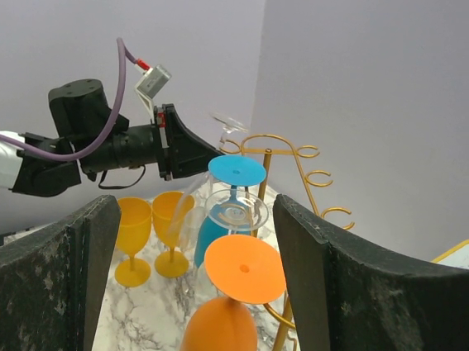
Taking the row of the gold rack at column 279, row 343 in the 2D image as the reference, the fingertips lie above it.
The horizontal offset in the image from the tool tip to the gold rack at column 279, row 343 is 8 cm right.
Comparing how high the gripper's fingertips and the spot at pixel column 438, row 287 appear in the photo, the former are higher.
